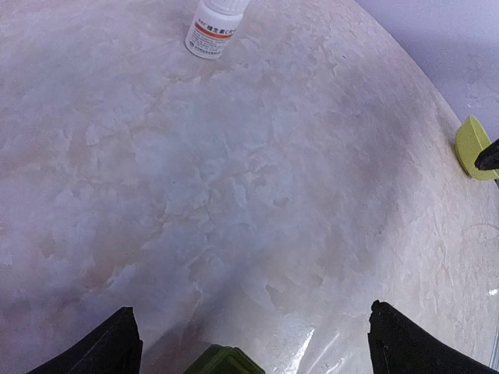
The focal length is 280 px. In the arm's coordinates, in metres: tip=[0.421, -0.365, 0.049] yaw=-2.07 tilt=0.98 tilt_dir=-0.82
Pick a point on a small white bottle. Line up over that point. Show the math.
Small white bottle: pixel (217, 17)
Where the gripper would land: (221, 320)
Offset right in the image ~ -0.024 m
Offset up in the image ~ 0.174 m
Image right, in the arm's axes = (cos(yaw), sin(yaw)) = (cos(-2.07), sin(-2.07)) = (-0.479, -0.878)
Image up, in the arm's axes = (-sin(yaw), cos(yaw)) = (0.878, -0.479)
Move = offset right * image right + offset up * image up = -0.024 * (-0.479, -0.878) + 0.174 * (0.878, -0.479) = (0.164, -0.062) m
Goal = tip + move = (0.421, -0.365) + (0.164, -0.062) = (0.585, -0.427) m
Length of the move = sqrt(0.164**2 + (-0.062)**2) = 0.175 m
Lined up to begin with (within 0.02 m)? 0.175 >= 0.02, so no
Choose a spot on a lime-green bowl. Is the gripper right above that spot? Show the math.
Lime-green bowl: pixel (472, 138)
Where the gripper would land: (221, 320)
Offset right in the image ~ 0.360 m
Offset up in the image ~ 0.200 m
Image right, in the arm's axes = (cos(yaw), sin(yaw)) = (cos(-2.07), sin(-2.07)) = (-0.479, -0.878)
Image up, in the arm's axes = (-sin(yaw), cos(yaw)) = (0.878, -0.479)
Move = offset right * image right + offset up * image up = 0.360 * (-0.479, -0.878) + 0.200 * (0.878, -0.479) = (0.003, -0.412) m
Goal = tip + move = (0.421, -0.365) + (0.003, -0.412) = (0.424, -0.777) m
Length of the move = sqrt(0.003**2 + (-0.412)**2) = 0.412 m
Lined up (within 0.02 m)? 0.412 >= 0.02, so no
